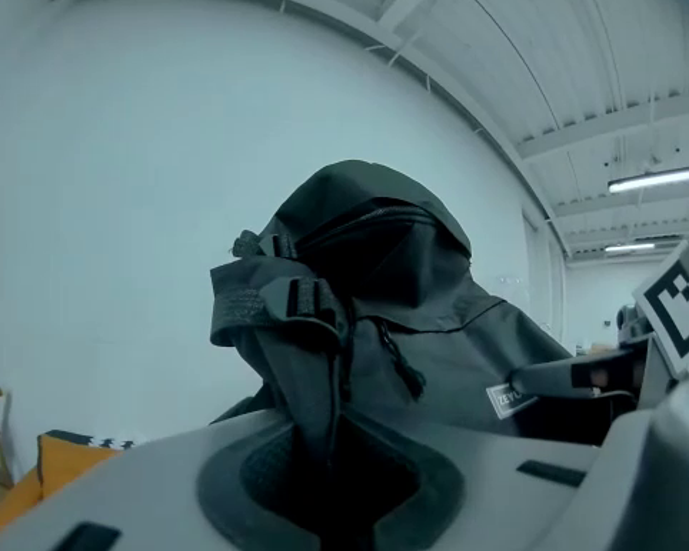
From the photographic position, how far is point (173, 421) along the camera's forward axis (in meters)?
0.40

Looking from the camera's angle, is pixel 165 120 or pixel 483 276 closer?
pixel 165 120

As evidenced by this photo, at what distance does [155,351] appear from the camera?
16.38 inches

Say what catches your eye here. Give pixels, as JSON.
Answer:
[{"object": "backpack", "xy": [386, 291]}]

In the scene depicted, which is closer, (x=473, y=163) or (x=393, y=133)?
(x=393, y=133)

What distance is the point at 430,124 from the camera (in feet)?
4.06

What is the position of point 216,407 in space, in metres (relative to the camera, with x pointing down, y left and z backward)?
(0.370, 0.356, -0.476)

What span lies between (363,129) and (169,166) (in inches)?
31.37

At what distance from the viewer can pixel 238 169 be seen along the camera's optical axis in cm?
59.4

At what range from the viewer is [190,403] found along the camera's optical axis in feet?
1.45

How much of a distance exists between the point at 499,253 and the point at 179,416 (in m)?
2.08

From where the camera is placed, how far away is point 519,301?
3.539ft

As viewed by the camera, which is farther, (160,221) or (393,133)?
(393,133)

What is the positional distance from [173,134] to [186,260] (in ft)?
1.36

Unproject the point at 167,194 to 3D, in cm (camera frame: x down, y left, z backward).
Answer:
(-24.2, 48.4, -47.8)

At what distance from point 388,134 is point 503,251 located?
133.1 cm

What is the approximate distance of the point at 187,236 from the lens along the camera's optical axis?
1.642ft

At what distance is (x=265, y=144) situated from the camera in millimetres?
649
